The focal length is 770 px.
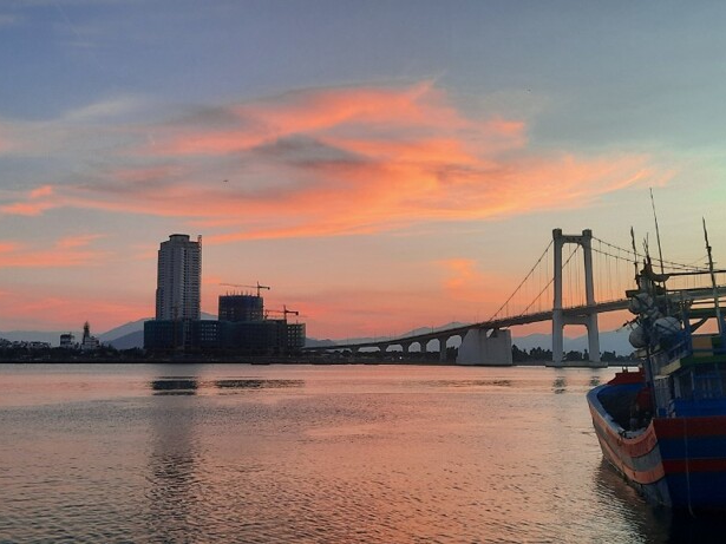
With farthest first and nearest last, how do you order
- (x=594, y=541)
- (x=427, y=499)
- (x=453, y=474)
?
(x=453, y=474), (x=427, y=499), (x=594, y=541)

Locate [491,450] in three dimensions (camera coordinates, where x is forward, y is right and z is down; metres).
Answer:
(44.43, 7.15, 10.06)

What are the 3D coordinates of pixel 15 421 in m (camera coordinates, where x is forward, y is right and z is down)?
(56.34, -26.57, 11.52)

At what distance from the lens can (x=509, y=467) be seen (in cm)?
3773

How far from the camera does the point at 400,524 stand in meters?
25.1

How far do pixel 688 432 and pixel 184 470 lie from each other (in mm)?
21596

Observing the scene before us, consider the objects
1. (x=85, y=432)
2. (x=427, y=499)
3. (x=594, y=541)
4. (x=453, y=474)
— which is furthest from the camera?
(x=85, y=432)

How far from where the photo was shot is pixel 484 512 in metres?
27.3

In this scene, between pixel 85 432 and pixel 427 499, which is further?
pixel 85 432

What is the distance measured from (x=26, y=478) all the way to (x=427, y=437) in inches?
1062

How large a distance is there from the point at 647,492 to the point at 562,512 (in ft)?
9.50

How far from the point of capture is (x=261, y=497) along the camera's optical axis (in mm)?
28733

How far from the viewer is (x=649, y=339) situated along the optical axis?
29.8m

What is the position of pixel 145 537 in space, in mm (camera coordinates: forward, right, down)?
(22396, -6494, 7950)

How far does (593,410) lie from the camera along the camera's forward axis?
38.3 m

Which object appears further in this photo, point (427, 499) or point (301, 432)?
point (301, 432)

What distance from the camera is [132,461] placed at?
37.0m

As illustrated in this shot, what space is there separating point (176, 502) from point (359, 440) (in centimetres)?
2141

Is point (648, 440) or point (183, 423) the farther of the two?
point (183, 423)

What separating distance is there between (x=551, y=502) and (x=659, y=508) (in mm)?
3972

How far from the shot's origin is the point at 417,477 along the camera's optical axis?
1360 inches

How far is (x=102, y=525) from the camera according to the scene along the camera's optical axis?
23565 millimetres

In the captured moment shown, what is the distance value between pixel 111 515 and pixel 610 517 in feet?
54.4
